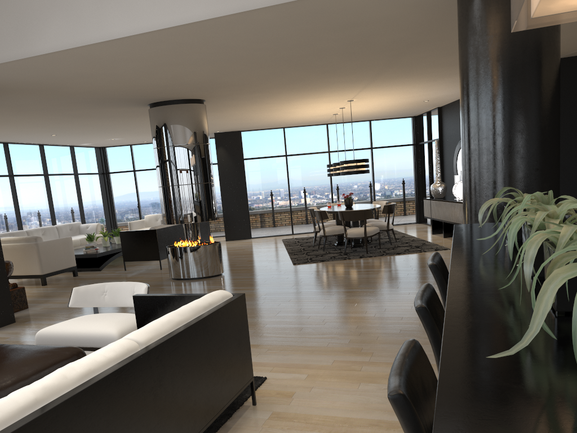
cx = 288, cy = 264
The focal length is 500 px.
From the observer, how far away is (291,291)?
6459mm

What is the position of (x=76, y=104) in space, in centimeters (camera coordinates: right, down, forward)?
(-300, -227, 705)

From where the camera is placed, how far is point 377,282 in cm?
655

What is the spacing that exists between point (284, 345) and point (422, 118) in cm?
962

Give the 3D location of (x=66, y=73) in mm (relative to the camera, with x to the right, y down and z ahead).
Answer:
(-2360, -2028, 5294)

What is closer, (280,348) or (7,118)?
(280,348)

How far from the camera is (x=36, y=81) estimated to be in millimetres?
5526

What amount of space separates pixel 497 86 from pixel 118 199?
1197 cm

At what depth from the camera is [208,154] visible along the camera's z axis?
7.70 meters

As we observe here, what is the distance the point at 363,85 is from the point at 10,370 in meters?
6.40

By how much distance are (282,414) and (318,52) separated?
3910 mm

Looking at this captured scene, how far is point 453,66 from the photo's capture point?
22.1 ft

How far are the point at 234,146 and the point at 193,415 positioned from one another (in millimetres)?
10697

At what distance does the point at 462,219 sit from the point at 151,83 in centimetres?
578

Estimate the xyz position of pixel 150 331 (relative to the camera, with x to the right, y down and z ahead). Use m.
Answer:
(-0.64, 0.31, 2.31)

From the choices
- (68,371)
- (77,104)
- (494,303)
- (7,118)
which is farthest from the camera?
(7,118)

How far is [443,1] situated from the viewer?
4.05 meters

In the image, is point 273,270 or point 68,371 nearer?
point 68,371

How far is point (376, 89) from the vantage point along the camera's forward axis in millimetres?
8087

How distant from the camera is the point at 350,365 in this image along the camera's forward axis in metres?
3.78

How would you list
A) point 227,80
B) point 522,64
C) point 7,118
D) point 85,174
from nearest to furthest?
point 522,64
point 227,80
point 7,118
point 85,174

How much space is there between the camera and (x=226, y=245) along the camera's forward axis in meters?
12.0

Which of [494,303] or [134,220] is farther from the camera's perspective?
[134,220]
